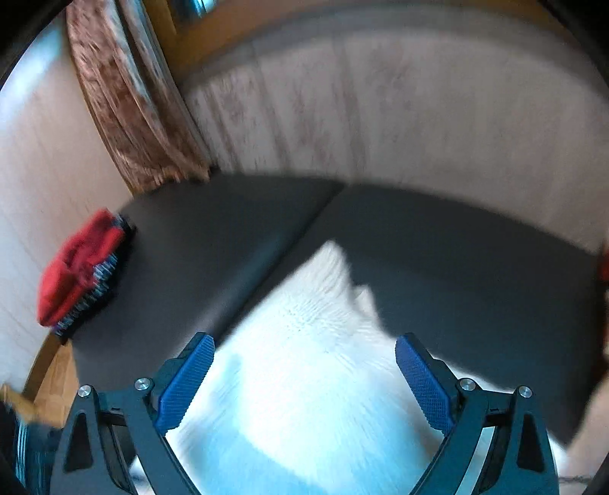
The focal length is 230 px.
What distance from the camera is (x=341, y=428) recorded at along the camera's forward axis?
12.9 cm

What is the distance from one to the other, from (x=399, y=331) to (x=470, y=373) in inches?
2.97

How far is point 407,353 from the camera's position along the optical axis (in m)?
0.098

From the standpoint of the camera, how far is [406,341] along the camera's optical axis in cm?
10.1

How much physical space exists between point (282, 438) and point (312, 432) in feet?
0.073

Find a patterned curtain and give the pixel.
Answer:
(129,99)

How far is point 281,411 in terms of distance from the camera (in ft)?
0.482

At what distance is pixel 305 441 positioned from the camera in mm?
126

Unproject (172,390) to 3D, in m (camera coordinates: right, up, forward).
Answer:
(-0.048, -0.048, 0.066)

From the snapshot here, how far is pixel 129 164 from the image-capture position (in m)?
0.616

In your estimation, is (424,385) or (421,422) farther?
(421,422)

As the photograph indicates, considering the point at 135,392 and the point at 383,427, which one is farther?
the point at 383,427

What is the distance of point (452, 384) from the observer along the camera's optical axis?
0.064 meters

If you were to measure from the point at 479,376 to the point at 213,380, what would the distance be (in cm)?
22.3

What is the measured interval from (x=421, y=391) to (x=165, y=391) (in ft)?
0.333

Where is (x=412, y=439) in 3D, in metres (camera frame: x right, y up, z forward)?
(0.073, -0.120, 0.108)

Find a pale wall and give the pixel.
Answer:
(380,95)

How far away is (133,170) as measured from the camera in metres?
0.635
